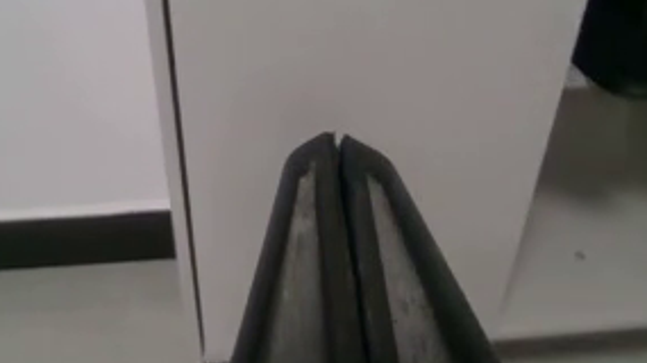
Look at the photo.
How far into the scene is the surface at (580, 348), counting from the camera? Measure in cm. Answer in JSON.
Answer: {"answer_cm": 77.6}
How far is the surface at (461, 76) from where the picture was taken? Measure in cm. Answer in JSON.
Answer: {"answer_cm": 45.6}
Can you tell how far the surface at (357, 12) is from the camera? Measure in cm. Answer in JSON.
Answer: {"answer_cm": 41.6}
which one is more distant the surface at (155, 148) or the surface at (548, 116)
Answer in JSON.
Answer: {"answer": "surface at (155, 148)"}
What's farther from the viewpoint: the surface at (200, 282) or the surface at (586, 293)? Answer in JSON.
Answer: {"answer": "surface at (586, 293)"}
